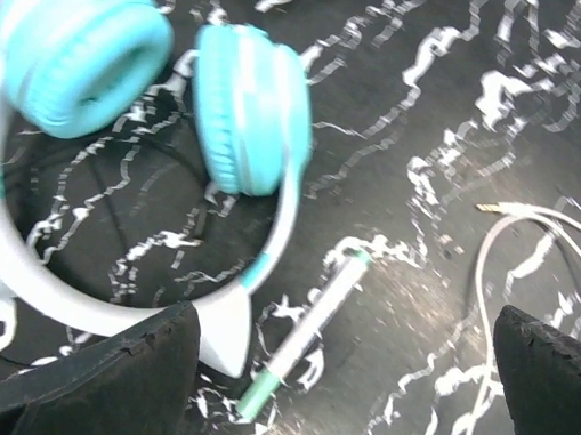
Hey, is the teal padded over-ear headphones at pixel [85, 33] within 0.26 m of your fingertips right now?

yes

